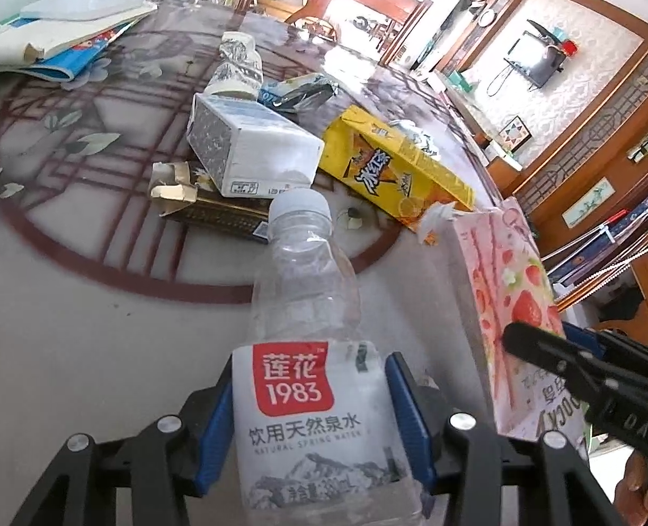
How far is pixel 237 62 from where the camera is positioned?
0.764 ft

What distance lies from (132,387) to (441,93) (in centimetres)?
380.2

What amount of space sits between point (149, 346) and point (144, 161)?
0.445 feet

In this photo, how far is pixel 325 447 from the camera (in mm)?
83

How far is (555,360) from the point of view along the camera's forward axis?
122 mm

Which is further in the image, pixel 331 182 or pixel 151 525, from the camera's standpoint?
pixel 331 182

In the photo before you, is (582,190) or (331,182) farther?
(582,190)

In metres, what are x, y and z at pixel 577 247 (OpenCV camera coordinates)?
(1.746, -0.130, 1.744)

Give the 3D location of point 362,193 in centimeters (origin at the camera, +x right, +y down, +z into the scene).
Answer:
(3.4, -6.1, 27.8)

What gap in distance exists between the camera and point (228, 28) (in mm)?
418

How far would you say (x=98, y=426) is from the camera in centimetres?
10.6

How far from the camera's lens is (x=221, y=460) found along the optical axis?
0.247 feet

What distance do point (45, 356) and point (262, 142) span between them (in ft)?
0.495

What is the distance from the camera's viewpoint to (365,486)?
77 mm

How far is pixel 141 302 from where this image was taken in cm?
14.8

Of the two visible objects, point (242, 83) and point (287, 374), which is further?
point (242, 83)

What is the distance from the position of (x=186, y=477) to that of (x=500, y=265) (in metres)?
0.172

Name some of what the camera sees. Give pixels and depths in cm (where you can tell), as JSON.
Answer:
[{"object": "tabletop", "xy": [55, 327], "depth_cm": 11.8}, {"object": "empty water bottle", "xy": [314, 370]}]
